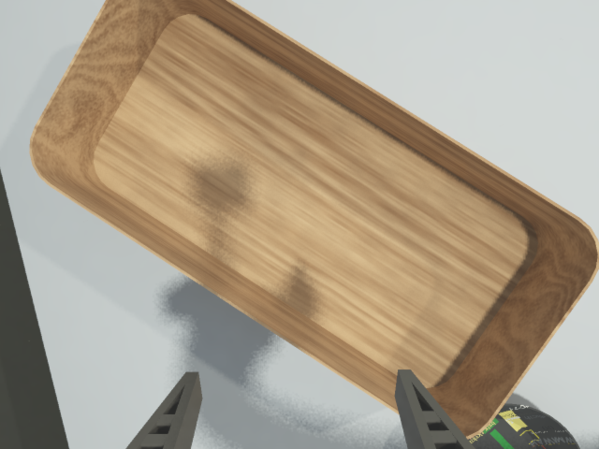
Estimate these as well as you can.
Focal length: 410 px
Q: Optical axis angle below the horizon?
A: 85°
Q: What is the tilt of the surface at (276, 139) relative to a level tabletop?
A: 0°
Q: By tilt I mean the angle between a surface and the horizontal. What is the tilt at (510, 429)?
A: 0°
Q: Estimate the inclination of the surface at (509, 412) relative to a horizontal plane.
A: 45°
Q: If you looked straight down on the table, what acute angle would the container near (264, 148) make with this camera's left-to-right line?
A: 33°
